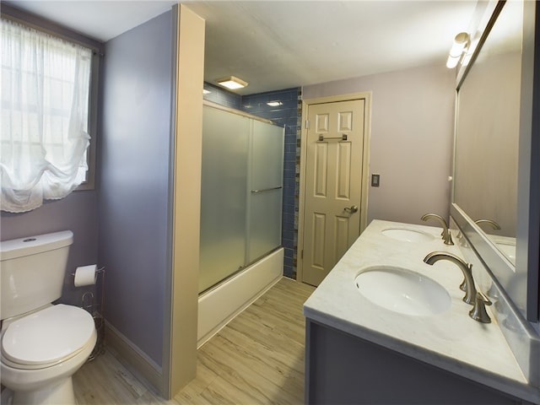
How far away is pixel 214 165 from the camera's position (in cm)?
196

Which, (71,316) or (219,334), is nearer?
(71,316)

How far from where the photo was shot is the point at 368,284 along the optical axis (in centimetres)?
118

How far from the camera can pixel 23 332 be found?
4.33 ft

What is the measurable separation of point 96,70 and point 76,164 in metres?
0.69

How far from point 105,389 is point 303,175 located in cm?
238

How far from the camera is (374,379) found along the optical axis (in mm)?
792

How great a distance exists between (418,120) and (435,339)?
2069 millimetres

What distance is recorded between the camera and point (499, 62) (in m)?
0.91

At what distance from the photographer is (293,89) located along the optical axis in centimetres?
287

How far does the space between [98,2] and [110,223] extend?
4.34ft

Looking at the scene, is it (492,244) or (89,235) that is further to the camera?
(89,235)

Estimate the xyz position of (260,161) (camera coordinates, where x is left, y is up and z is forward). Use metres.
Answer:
(0.10, 0.41, 2.55)

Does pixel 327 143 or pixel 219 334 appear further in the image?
pixel 327 143

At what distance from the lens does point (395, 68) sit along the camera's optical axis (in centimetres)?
226

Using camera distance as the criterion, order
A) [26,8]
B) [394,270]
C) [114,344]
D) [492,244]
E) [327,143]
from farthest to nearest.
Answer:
1. [327,143]
2. [114,344]
3. [26,8]
4. [394,270]
5. [492,244]

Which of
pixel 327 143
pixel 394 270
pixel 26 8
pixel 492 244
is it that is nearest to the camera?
pixel 492 244

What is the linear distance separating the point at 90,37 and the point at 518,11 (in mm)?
2275

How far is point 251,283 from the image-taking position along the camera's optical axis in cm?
247

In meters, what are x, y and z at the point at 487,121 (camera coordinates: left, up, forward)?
(-0.90, 0.33, 1.05)

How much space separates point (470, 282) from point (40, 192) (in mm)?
2274

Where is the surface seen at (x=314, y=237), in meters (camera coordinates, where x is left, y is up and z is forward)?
(-0.50, -0.39, 2.86)

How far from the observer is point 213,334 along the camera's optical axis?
2.03 meters
